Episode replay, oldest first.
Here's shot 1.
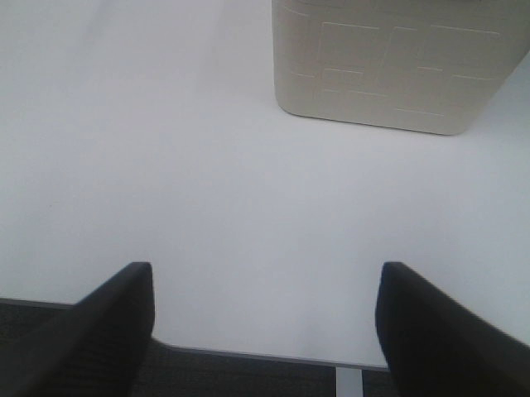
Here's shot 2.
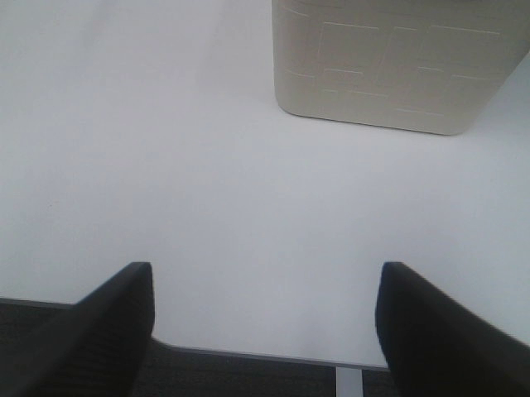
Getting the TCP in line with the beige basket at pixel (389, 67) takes 0.108 meters to the right and 0.040 meters up.
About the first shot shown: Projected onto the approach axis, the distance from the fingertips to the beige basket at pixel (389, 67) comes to 0.254 meters.
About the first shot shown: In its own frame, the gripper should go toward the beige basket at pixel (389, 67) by 0.108 meters to the right and 0.040 meters up.
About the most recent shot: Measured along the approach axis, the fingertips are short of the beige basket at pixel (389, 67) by 0.254 meters.
